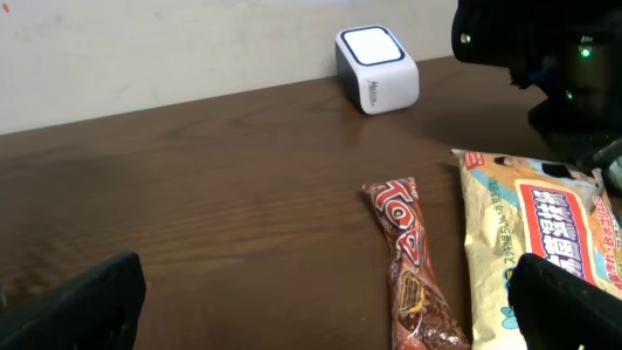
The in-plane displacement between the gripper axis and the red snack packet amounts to 64mm right and 136mm down.
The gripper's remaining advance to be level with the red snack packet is 88mm.
